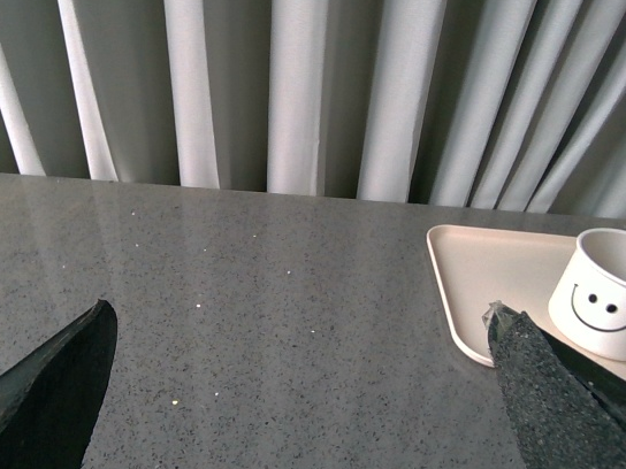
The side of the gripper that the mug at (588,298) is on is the right.
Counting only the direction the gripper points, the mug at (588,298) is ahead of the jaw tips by 24.0 centimetres.
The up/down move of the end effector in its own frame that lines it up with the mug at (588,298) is 19.4 centimetres down.
